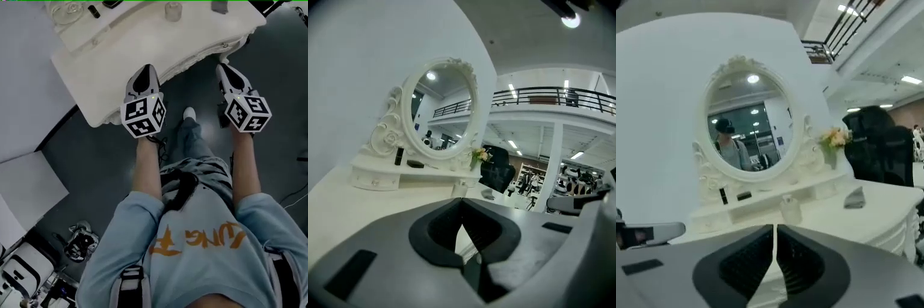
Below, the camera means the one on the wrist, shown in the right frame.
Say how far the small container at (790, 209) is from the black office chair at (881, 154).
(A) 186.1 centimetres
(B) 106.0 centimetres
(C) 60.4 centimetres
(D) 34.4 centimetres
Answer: (C) 60.4 centimetres
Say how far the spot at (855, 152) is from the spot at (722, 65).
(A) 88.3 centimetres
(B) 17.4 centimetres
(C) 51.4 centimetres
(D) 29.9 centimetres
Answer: (A) 88.3 centimetres
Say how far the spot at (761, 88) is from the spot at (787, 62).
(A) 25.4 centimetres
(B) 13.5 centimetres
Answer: (A) 25.4 centimetres
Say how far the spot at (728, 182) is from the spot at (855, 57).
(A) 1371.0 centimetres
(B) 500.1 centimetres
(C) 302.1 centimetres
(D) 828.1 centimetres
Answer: (C) 302.1 centimetres
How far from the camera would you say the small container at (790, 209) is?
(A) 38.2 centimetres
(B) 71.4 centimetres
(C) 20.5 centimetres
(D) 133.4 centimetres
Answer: (A) 38.2 centimetres
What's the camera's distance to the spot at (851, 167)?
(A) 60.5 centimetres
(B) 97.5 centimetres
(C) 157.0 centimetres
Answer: (A) 60.5 centimetres
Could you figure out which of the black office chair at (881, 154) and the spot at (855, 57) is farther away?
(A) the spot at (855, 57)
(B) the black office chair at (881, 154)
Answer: (A) the spot at (855, 57)
